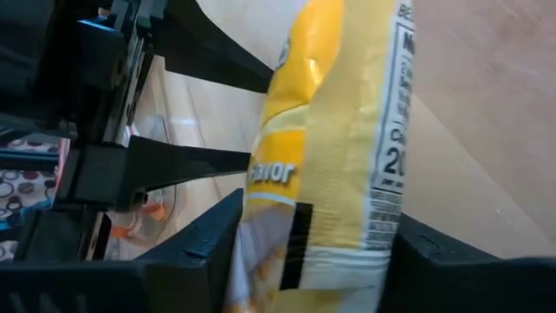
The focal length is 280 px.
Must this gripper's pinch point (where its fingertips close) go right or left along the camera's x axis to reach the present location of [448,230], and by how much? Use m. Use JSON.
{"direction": "right", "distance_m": 0.053}

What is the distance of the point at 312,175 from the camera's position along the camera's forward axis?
0.065 m

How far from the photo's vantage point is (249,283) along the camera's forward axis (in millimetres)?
70

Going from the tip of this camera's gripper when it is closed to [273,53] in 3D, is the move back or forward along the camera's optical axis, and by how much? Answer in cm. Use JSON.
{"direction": "forward", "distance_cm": 9.0}

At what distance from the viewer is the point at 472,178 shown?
0.320 feet

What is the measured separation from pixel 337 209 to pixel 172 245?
0.125 ft

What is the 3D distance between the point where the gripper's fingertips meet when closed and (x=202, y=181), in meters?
0.178

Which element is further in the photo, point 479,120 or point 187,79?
point 187,79

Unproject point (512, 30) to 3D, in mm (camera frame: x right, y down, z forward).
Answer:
(79, -41, 93)

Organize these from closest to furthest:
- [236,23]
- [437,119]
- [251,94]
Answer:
[437,119]
[251,94]
[236,23]

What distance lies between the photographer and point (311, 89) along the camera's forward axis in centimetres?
6.8

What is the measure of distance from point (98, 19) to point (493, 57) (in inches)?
5.86

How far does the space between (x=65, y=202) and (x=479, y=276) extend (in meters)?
0.126

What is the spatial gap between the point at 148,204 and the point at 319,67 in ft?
1.099

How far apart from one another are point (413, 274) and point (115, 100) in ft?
0.404

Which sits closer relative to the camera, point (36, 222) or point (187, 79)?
point (36, 222)

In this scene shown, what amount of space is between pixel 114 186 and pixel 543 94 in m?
0.151

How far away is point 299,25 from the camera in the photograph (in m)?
0.075

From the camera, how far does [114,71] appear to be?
0.356 feet

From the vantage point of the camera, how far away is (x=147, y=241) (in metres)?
0.389

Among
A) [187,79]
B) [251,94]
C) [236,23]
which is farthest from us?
[187,79]

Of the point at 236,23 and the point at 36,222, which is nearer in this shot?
the point at 36,222

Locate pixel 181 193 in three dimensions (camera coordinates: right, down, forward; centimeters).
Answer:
(-10.4, 4.2, 31.0)

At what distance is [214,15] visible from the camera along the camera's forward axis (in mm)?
291

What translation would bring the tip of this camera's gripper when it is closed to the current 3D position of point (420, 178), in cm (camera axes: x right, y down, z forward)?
(4.7, -0.9, 0.2)

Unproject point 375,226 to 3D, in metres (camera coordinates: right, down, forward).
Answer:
(0.024, 0.017, 0.066)

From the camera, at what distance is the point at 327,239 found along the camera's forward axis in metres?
0.065
